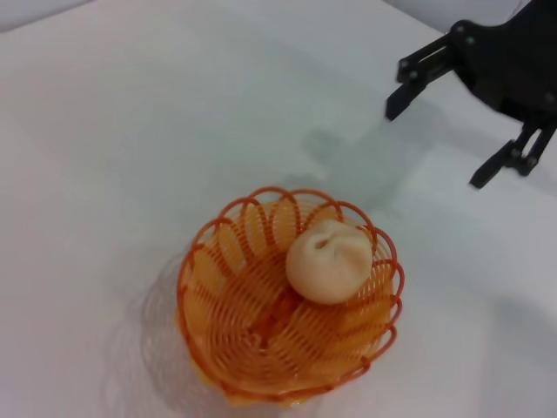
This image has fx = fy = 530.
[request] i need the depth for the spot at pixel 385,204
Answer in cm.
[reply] 49.4 centimetres
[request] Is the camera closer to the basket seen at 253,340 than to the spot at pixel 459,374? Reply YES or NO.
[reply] YES
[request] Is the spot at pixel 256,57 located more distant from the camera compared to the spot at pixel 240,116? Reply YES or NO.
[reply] YES
